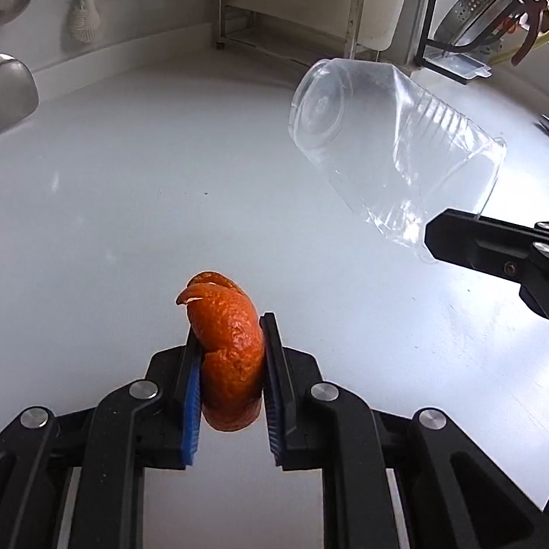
Side to side, the width of the orange peel seen at (227, 355) is about 1.8 cm.
Out of the cup seen at (396, 152) and the white counter seen at (31, 252), closest to the camera is the cup.
The photo places the orange peel seen at (227, 355) at a depth of 9.3 cm.
The orange peel seen at (227, 355) and the white counter seen at (31, 252) sit about 18.7 cm from each other.
